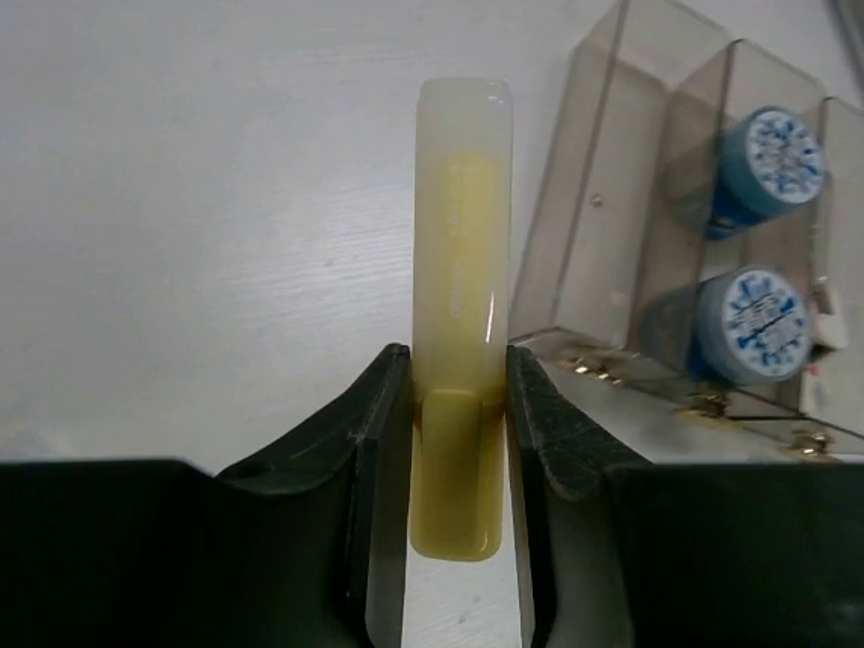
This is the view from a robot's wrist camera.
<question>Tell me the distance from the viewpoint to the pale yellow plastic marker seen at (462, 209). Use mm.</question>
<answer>139 mm.</answer>
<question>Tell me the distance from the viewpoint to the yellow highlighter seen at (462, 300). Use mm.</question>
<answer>138 mm.</answer>
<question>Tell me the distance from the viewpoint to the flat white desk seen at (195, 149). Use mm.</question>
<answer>299 mm.</answer>
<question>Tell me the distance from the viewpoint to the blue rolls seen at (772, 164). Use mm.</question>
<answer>341 mm.</answer>
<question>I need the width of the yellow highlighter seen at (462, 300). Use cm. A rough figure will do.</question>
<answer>2 cm.</answer>
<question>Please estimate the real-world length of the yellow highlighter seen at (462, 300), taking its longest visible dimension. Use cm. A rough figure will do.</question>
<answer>11 cm.</answer>
